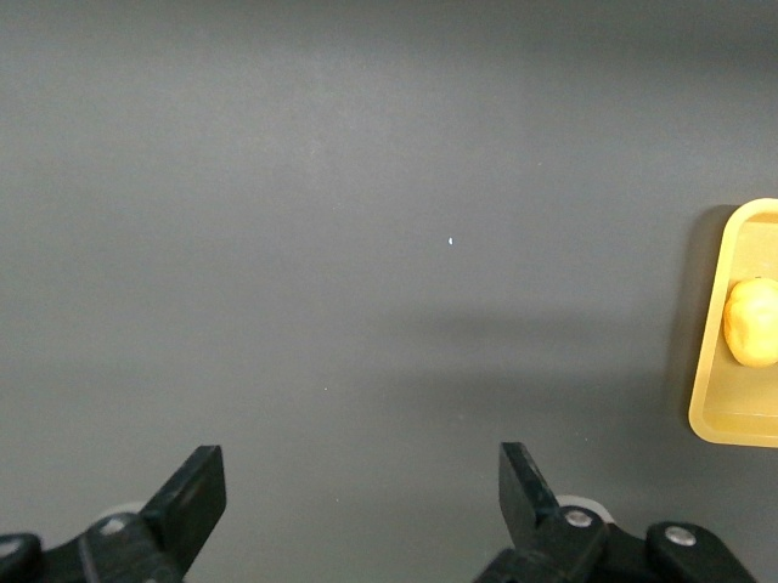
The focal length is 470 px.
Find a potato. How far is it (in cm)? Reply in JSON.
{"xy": [753, 323], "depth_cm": 46.9}
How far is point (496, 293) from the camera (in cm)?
51.7
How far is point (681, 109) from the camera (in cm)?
47.5
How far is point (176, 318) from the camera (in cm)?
53.7
